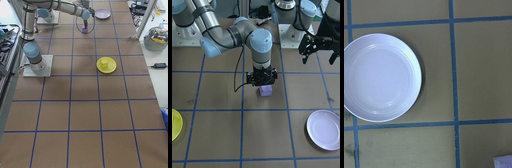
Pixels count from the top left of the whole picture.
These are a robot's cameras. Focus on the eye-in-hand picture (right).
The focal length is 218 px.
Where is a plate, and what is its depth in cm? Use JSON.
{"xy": [378, 77], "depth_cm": 51.4}
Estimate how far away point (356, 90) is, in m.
0.513
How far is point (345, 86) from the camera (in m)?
0.507
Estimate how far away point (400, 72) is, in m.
0.512
